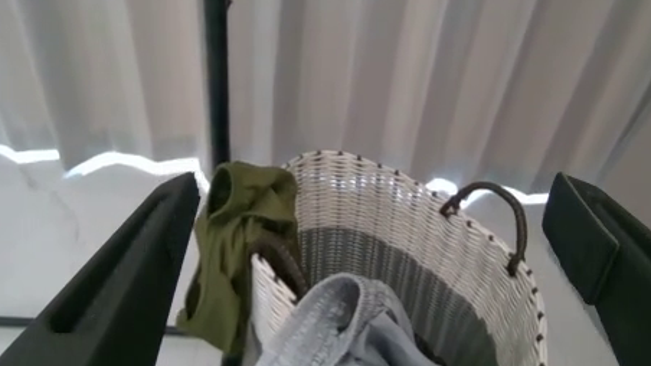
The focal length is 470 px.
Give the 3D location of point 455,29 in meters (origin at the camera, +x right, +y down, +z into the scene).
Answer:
(0.344, -0.404, 1.239)

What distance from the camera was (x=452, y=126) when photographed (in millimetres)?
1421

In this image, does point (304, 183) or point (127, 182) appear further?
point (127, 182)

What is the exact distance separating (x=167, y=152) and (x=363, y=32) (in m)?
0.698

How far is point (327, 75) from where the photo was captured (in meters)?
1.309

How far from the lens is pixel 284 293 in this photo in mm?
504

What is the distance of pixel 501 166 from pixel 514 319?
1.019 m

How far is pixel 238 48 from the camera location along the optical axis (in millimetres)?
1229

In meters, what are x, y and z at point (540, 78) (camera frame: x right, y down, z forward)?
(0.616, -0.299, 1.331)

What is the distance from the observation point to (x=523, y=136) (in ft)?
4.764

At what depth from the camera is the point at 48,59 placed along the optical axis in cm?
126.7

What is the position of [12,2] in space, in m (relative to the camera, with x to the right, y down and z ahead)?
(-0.784, -0.452, 1.195)

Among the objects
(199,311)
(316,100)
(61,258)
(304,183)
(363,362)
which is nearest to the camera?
(363,362)

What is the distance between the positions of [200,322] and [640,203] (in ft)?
3.416

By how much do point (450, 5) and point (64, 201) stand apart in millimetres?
1162

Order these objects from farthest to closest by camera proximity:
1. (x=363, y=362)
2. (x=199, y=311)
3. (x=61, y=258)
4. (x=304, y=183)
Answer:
1. (x=61, y=258)
2. (x=304, y=183)
3. (x=199, y=311)
4. (x=363, y=362)

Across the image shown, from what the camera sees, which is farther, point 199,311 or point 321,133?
point 321,133

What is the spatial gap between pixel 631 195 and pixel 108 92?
1.421 metres

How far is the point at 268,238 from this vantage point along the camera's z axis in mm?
533

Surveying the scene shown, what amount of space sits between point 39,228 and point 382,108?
3.232 ft

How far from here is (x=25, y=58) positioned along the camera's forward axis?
129.8cm

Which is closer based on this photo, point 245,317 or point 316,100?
point 245,317

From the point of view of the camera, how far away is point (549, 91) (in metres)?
1.355
